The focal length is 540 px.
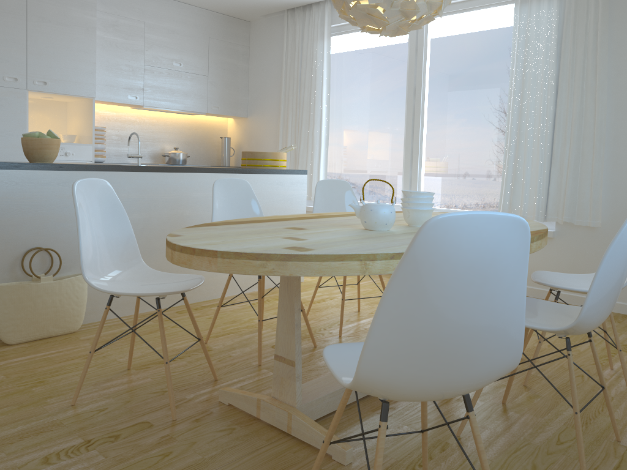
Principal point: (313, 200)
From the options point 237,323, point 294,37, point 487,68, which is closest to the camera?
point 237,323

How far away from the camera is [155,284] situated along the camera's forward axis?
235 cm

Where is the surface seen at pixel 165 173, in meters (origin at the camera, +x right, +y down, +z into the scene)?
(-0.97, -0.18, 3.56)

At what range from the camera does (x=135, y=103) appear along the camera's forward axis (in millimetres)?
5524

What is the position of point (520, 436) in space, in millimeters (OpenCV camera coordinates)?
(772, 881, 2024)

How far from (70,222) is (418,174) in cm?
312

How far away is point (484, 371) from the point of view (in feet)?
4.10

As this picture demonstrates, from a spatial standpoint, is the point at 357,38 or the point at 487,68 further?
the point at 357,38

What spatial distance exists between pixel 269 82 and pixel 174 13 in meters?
1.28

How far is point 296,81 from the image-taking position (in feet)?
19.5

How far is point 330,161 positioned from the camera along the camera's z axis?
586 centimetres

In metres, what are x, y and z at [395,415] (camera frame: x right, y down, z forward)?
(0.33, 0.86, 2.17)

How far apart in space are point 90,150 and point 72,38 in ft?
3.29

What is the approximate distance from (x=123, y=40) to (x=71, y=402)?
13.5 feet

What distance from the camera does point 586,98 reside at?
396 centimetres

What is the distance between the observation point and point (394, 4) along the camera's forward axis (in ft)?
7.38

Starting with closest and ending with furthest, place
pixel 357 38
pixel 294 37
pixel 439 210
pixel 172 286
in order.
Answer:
1. pixel 172 286
2. pixel 439 210
3. pixel 357 38
4. pixel 294 37

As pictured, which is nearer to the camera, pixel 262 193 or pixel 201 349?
pixel 201 349

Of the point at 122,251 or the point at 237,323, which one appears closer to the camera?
the point at 122,251

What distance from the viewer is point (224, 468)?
5.73ft

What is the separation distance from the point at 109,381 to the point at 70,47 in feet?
11.4

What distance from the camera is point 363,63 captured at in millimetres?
5525

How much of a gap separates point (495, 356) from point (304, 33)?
5.11 m
